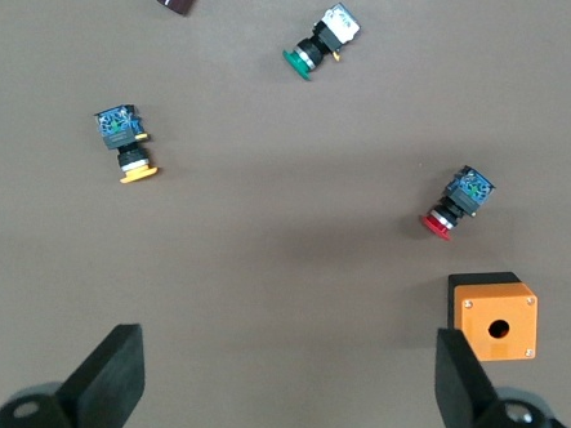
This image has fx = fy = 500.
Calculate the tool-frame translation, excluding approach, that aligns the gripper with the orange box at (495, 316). right by 18.7 centimeters, down by 14.3 centimeters
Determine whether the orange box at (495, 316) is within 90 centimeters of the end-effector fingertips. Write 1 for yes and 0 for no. 1
